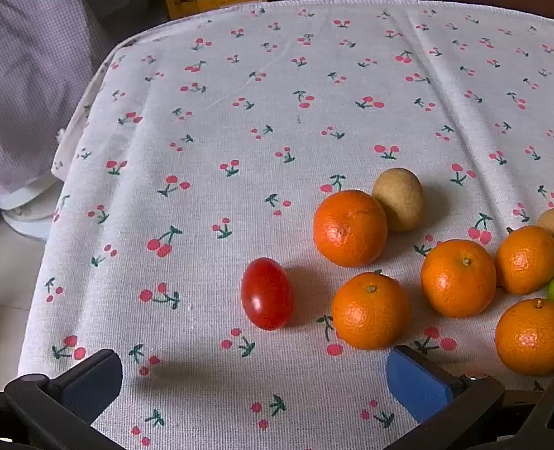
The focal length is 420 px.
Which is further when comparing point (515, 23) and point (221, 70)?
point (515, 23)

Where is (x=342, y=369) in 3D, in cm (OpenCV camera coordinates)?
(2.6, 5.6, 15.3)

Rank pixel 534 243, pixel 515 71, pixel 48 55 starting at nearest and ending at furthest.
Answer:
pixel 534 243
pixel 515 71
pixel 48 55

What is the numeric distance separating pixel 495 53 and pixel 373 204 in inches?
8.98

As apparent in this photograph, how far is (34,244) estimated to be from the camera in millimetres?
628

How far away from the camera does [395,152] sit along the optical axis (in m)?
0.225

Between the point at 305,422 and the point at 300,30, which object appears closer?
the point at 305,422

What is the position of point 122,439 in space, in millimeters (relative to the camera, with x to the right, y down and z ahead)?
(-59, 82, 137)

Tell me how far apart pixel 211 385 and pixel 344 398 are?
5.2 centimetres

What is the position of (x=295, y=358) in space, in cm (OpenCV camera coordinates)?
(0.7, 5.2, 15.8)

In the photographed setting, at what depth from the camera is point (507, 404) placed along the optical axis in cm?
8.2

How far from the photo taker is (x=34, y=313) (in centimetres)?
17.5

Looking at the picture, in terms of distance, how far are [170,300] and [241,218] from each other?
0.177ft

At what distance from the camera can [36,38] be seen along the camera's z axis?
1.296 feet

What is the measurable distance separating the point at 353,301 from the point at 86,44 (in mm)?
437

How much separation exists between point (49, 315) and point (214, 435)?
97mm

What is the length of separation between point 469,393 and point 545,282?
9.9cm

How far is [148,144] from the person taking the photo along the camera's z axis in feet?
0.782

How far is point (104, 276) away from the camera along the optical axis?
0.183 metres

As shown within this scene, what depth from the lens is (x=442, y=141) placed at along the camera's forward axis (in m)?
0.228

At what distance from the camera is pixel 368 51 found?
0.955 feet

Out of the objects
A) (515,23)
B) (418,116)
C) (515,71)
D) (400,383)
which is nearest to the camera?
(400,383)

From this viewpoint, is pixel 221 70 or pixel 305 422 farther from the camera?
pixel 221 70
